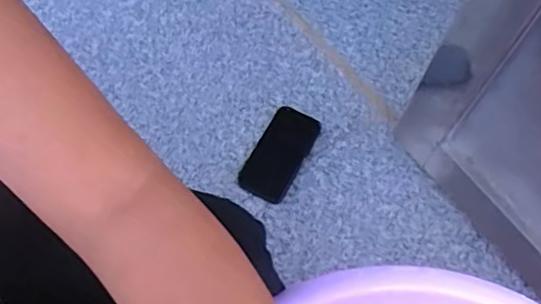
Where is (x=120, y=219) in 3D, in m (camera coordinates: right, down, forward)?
(-0.083, 0.037, 0.308)

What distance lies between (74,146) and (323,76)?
0.69 meters

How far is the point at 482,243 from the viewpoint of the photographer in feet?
2.71

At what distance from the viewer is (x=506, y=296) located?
0.59 meters

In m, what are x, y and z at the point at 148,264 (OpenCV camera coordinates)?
(-0.067, 0.062, 0.309)

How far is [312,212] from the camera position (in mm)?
831

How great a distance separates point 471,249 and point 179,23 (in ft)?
1.97

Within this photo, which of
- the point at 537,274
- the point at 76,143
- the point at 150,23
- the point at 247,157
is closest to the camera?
the point at 76,143

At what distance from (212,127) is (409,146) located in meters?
0.31

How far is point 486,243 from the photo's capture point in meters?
0.82

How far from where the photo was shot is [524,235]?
29.33 inches

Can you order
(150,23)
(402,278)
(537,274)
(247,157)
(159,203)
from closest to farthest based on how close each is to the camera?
(159,203) < (402,278) < (537,274) < (247,157) < (150,23)

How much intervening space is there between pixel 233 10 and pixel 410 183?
42.8 cm

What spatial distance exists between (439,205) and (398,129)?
0.13 metres

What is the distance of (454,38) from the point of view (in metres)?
0.98

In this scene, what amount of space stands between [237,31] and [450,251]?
50.0 centimetres

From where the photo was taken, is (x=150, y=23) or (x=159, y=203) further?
(x=150, y=23)

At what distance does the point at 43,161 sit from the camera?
0.28 metres

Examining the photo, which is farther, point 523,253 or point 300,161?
point 300,161

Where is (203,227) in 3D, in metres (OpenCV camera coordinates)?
(-0.039, 0.044, 0.326)

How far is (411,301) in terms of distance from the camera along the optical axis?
0.61m

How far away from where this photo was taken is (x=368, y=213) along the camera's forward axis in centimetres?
83.8
